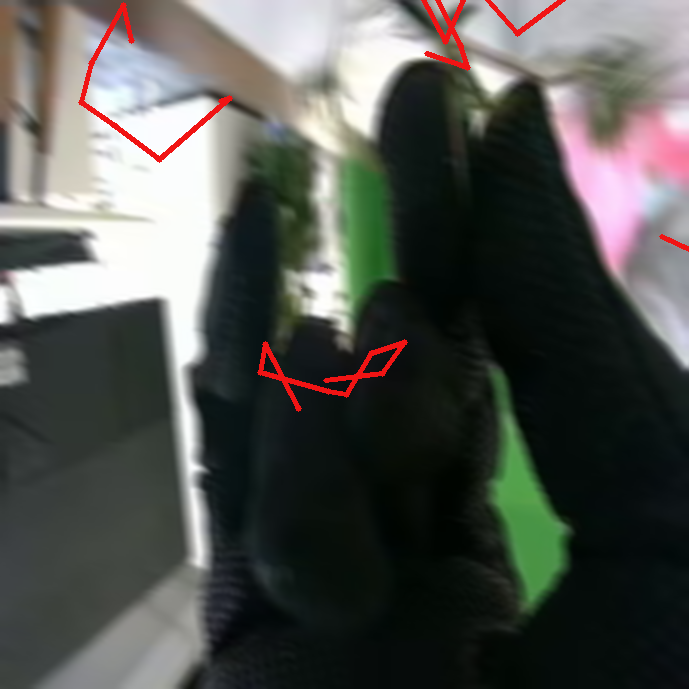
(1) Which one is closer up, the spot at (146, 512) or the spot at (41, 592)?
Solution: spot at (41, 592)
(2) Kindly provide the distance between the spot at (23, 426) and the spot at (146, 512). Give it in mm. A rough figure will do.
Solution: 223
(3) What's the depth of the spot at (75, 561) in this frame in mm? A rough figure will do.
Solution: 638
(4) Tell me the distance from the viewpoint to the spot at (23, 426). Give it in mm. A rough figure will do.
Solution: 590
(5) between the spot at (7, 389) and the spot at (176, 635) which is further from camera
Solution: spot at (176, 635)
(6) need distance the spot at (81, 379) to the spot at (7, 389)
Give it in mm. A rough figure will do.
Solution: 98
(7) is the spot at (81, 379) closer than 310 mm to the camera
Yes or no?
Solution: no
